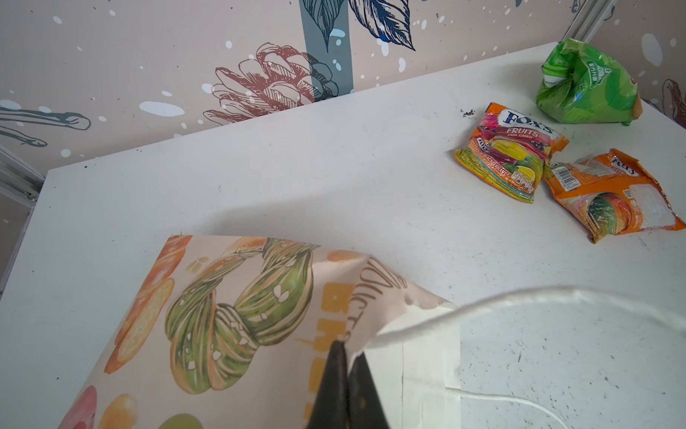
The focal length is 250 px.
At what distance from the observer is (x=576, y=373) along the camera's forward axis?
277mm

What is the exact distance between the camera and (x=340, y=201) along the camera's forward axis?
39.8 centimetres

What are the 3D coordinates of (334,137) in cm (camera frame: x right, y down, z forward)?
(-1.6, -13.5, 46.8)

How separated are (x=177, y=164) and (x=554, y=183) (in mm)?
615

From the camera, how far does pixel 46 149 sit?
443mm

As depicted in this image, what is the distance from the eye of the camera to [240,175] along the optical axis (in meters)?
0.433

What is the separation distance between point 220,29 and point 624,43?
820mm

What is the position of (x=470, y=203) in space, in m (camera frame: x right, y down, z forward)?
(0.196, -0.017, 0.387)

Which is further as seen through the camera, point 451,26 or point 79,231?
point 451,26

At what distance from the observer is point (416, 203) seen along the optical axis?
1.284ft

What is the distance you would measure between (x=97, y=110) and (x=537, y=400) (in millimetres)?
728

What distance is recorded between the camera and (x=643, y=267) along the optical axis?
0.329 metres

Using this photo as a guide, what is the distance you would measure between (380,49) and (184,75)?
14.38 inches

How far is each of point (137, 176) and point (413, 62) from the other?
579 mm

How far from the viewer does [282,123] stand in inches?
19.39

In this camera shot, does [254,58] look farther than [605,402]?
Yes

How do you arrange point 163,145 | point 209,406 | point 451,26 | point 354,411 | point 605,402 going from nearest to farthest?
point 354,411, point 209,406, point 605,402, point 163,145, point 451,26

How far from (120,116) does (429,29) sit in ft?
1.975

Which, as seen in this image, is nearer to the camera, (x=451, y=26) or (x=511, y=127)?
(x=511, y=127)

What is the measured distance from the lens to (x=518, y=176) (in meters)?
0.374

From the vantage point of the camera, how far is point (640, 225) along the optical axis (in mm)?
329

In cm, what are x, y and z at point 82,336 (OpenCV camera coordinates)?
(-32.0, 14.1, 31.6)

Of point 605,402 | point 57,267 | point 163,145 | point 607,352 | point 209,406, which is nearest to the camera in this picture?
point 209,406
